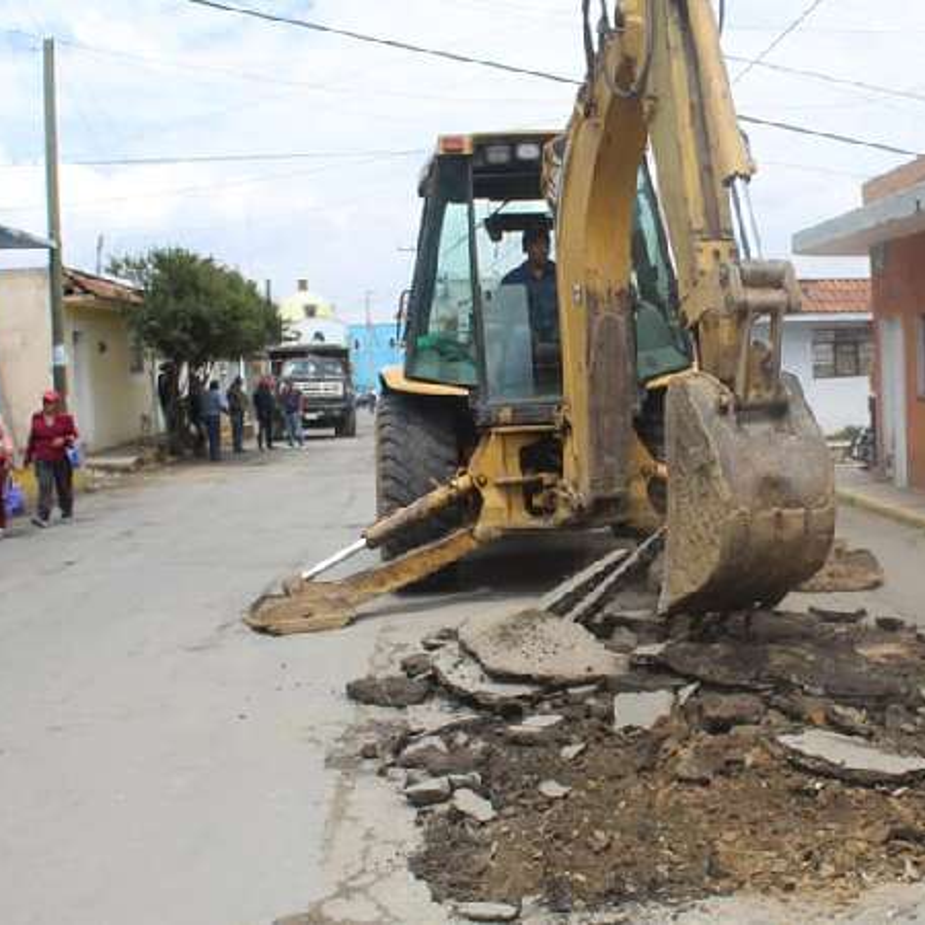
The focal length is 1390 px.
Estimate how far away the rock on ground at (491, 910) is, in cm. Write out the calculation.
Opposite edges: (454, 912), (519, 912)
Physical span ≈ 19.9 cm
Apparent span = 519 - 454 = 65 px
Distance from the camera = focal length · physical span / apparent span = 1390 · 19.9 / 65 = 425.6 cm
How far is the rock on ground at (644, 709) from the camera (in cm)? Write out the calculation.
Opposite edges: (612, 705), (675, 703)
Physical span ≈ 26.7 cm
Apparent span = √((675 - 612)² + (705 - 703)²) = 63 px
Distance from the camera = focal length · physical span / apparent span = 1390 · 26.7 / 63 = 589.1 cm
